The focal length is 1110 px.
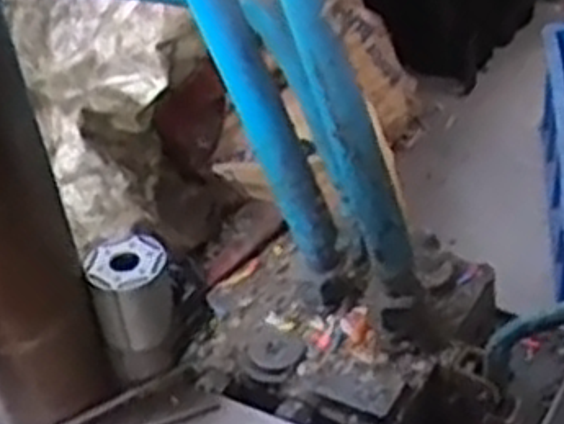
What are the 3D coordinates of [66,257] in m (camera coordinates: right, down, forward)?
(-0.098, 0.021, 0.518)

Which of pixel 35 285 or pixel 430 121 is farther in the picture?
pixel 430 121

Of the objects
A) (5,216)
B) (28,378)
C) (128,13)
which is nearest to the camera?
(5,216)

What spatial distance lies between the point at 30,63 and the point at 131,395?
30.9 cm

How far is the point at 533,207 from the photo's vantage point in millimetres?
1276

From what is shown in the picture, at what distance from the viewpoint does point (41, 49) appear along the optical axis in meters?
0.783

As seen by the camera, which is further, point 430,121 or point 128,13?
point 430,121

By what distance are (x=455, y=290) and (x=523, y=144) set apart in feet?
2.554

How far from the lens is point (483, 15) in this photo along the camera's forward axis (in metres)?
1.544

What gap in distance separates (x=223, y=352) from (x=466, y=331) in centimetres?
16.7

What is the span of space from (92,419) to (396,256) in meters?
0.197

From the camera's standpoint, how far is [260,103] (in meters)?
0.621

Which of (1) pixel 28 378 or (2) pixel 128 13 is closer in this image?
(1) pixel 28 378

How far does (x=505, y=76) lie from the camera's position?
62.13 inches

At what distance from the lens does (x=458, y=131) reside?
1.444 m

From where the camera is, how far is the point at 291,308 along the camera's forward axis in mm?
717

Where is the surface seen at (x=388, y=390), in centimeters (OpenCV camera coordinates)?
(6.2, 10.4, 64.5)

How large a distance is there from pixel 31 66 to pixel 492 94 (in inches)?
35.41

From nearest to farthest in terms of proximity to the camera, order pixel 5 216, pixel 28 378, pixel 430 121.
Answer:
1. pixel 5 216
2. pixel 28 378
3. pixel 430 121

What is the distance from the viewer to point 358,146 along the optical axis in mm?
598

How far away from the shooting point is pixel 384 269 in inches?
25.56

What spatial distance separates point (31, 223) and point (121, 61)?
0.270 metres

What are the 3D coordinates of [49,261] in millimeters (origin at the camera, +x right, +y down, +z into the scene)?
(-103, 22, 506)
